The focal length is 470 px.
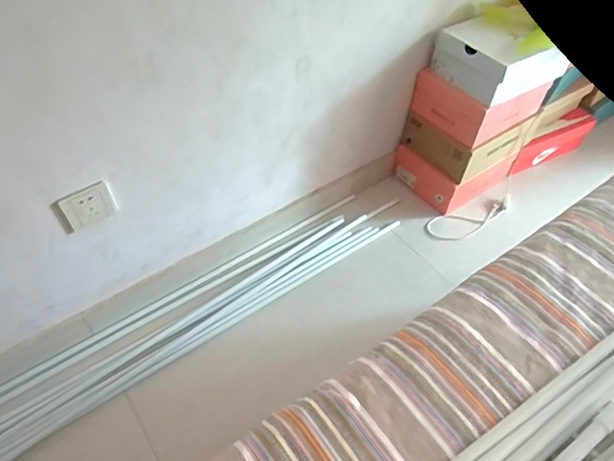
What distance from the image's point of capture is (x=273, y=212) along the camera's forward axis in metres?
1.263

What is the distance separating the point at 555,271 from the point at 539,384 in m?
0.171

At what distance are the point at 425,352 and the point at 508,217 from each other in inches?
39.35

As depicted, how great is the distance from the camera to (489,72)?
1129 mm

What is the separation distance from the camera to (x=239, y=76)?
92.6cm

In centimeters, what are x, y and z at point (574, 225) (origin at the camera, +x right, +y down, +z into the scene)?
(38.1, -0.8, 66.6)

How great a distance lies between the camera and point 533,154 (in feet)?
5.081

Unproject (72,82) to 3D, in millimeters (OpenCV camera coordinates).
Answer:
(-377, -238, 753)

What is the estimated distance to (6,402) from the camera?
0.978 metres

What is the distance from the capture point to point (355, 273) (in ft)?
4.042

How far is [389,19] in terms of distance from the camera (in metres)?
1.092

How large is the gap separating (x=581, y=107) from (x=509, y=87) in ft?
2.261

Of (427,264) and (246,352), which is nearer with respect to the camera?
(246,352)

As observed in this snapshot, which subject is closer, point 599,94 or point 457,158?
point 457,158

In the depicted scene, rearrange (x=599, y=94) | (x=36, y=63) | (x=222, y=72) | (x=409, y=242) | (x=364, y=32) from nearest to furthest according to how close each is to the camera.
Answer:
(x=36, y=63) → (x=222, y=72) → (x=364, y=32) → (x=409, y=242) → (x=599, y=94)

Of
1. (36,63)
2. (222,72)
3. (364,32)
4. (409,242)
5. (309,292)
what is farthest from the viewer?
(409,242)

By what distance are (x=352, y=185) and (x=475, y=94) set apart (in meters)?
0.418

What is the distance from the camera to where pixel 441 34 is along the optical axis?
1.188 meters

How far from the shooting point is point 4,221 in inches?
31.21

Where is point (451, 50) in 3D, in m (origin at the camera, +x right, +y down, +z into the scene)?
(0.365, -0.454, 1.180)

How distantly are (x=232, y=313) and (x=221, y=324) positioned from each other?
0.124 feet

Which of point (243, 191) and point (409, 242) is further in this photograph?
point (409, 242)

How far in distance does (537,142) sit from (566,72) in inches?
10.43
